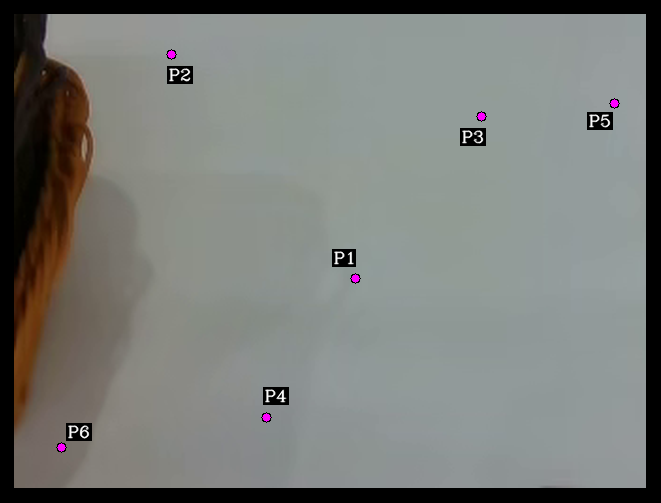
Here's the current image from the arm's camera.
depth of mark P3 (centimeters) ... 61.5
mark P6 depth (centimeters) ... 52.1
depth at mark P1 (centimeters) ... 56.2
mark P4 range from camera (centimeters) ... 52.3
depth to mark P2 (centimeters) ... 65.1
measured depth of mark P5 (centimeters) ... 61.5
